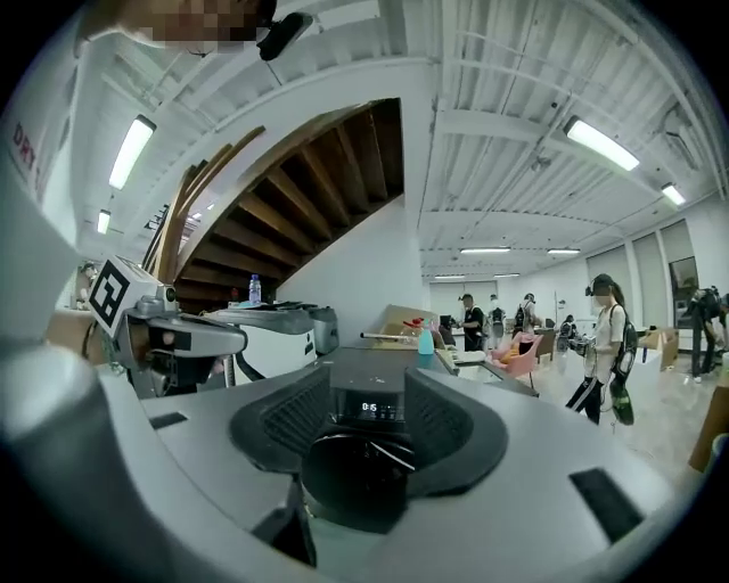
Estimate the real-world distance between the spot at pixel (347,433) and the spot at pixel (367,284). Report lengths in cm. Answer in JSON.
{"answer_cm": 166.6}
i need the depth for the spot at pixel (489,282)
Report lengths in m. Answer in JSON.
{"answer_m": 4.905}
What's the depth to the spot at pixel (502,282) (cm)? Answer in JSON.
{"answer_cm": 444.4}
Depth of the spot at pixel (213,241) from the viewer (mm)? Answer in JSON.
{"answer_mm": 1150}
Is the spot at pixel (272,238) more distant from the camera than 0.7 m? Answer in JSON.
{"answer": true}
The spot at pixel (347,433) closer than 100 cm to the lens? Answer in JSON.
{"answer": true}
